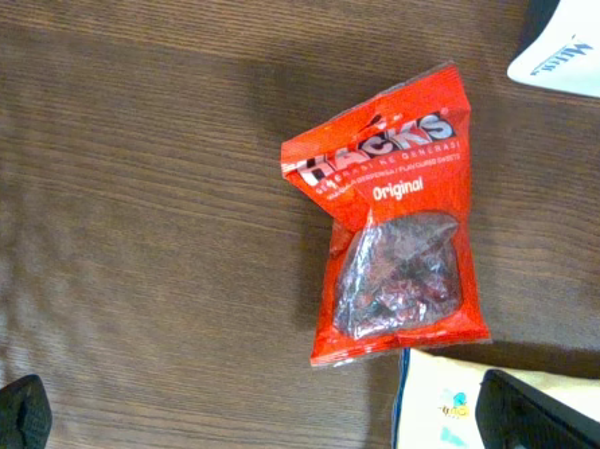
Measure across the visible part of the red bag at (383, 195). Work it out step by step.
True size ≈ 14.1 cm
Opposite edges: (369, 101), (407, 345)
Apparent size = √((407 - 369)² + (345 - 101)²) = 247 px
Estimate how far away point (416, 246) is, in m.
0.235
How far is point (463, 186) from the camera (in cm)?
23.8
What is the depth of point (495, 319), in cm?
28.1
